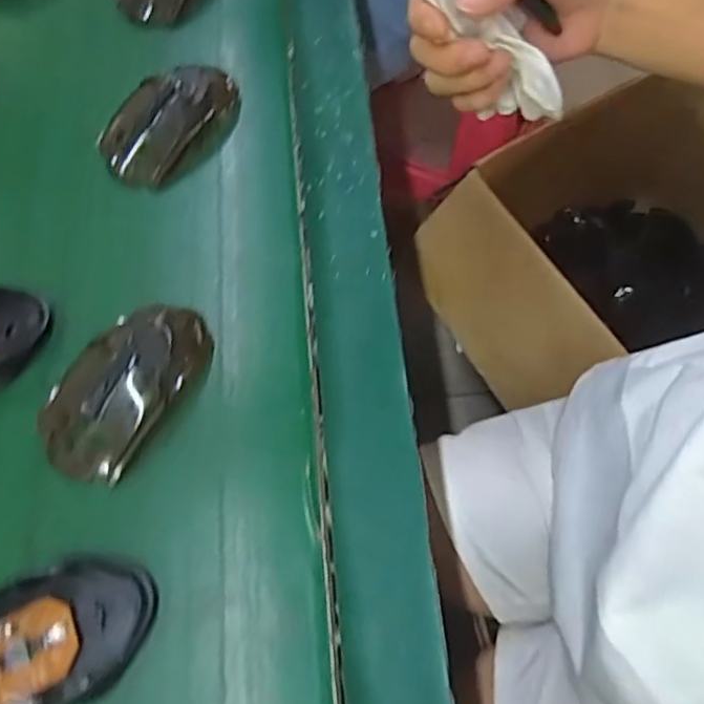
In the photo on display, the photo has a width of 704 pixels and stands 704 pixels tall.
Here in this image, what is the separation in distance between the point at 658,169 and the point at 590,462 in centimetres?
99.1

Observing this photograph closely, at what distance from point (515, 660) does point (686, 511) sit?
26.1 cm

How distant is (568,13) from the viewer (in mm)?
362

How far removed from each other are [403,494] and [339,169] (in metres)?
0.215

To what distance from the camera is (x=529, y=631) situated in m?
0.560

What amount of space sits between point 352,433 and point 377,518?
0.155ft

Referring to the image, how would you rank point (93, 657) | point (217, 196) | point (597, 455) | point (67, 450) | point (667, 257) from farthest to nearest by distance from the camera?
point (667, 257)
point (597, 455)
point (217, 196)
point (67, 450)
point (93, 657)

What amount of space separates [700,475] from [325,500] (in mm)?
192

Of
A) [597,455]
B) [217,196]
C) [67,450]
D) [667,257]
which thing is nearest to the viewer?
[67,450]

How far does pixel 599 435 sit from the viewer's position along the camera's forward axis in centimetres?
50.8

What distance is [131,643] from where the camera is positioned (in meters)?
0.311

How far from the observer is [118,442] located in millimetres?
340

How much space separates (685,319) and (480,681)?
2.683ft

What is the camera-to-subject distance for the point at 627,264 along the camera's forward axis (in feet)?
3.890

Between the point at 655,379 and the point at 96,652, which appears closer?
the point at 96,652

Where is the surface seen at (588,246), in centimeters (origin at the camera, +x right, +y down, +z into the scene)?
(44.7, -20.5, 120.0)

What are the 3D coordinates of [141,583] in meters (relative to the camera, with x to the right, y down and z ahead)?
(-0.107, 0.116, 0.322)

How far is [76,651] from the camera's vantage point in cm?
30.7

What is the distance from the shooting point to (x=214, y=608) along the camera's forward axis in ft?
1.062

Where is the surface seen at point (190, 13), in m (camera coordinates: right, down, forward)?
(-0.129, -0.269, 0.477)

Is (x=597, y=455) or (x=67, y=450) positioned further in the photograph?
(x=597, y=455)

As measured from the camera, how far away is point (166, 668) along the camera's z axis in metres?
0.309
